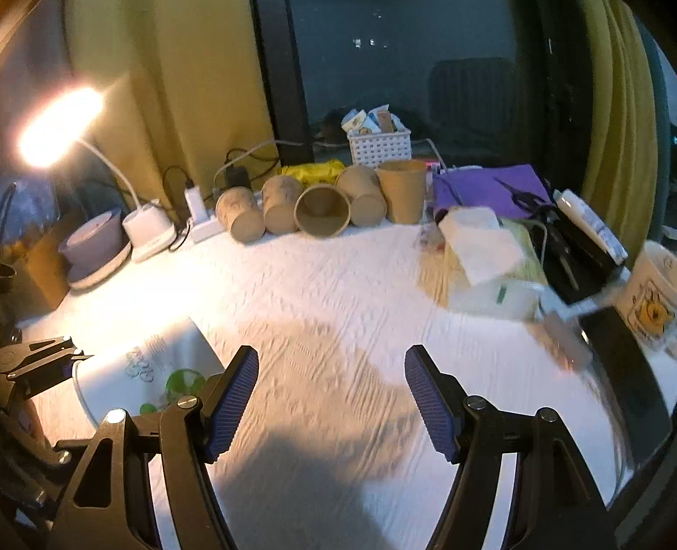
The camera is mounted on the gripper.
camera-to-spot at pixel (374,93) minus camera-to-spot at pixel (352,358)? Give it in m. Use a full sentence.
The distance from the camera to the spot at pixel (374,93) exceeds that to the spot at pixel (352,358) by 0.273 m.
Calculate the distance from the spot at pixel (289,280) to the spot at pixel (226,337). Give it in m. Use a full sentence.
The estimated distance from the spot at pixel (226,337) to the spot at pixel (289,280) is 0.096 m.
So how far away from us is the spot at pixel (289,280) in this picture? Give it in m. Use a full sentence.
The z-distance from the camera to the spot at pixel (289,280) is 0.298 m.
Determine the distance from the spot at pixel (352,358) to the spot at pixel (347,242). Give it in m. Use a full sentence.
The segment joining the spot at pixel (352,358) and the spot at pixel (347,242) has a length of 0.176 m.
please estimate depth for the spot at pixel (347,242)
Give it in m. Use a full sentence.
The range from the camera to the spot at pixel (347,242) is 0.345 m.
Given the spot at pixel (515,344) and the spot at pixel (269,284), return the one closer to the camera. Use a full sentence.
Out of the spot at pixel (515,344) and the spot at pixel (269,284), closest to the camera is the spot at pixel (515,344).
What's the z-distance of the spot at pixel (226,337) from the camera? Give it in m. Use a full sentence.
Relative to the camera, the spot at pixel (226,337) sits at a depth of 0.240 m.
